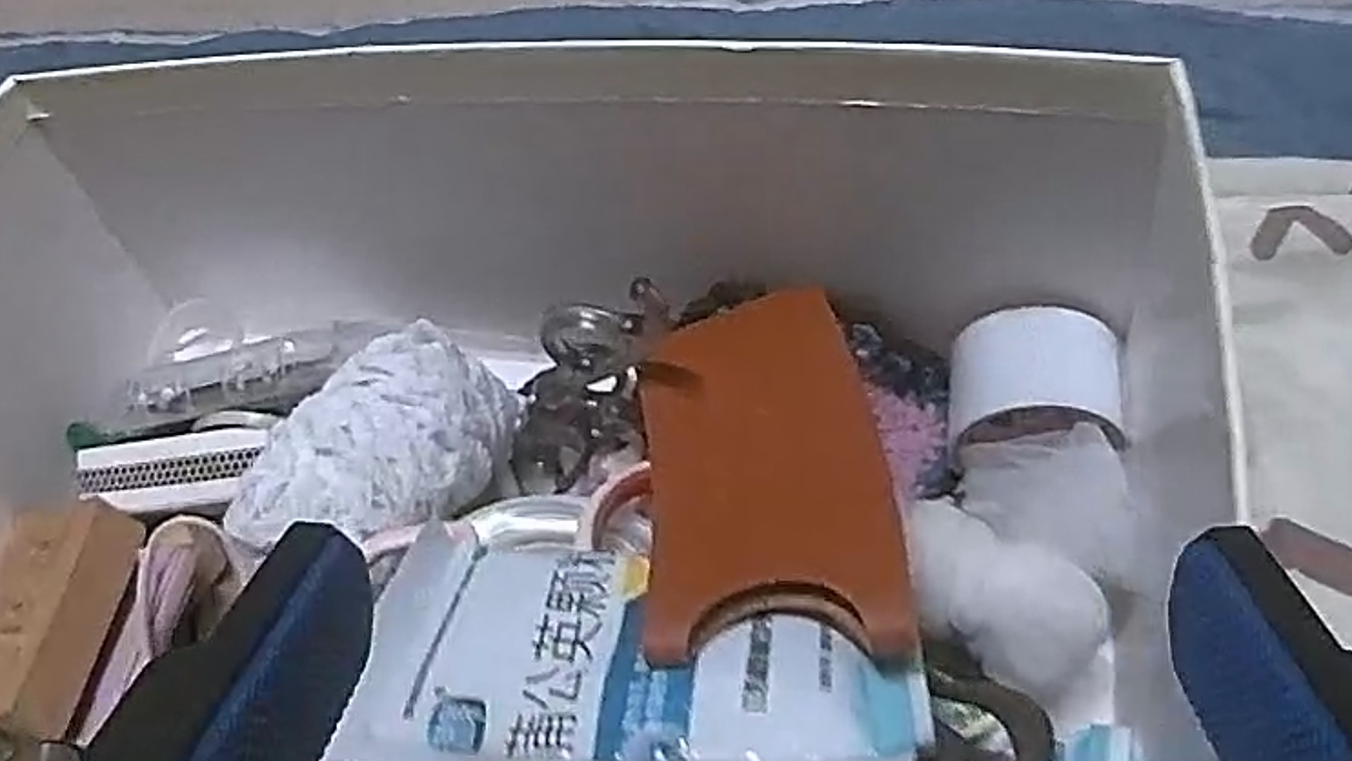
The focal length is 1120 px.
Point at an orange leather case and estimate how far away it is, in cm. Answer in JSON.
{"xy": [761, 432], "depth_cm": 21.6}
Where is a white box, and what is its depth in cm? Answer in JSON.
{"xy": [468, 186], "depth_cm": 26.6}
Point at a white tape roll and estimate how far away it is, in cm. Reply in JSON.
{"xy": [1034, 366], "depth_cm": 25.5}
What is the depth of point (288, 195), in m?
0.281
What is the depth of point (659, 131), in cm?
24.6
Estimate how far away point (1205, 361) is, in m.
0.175
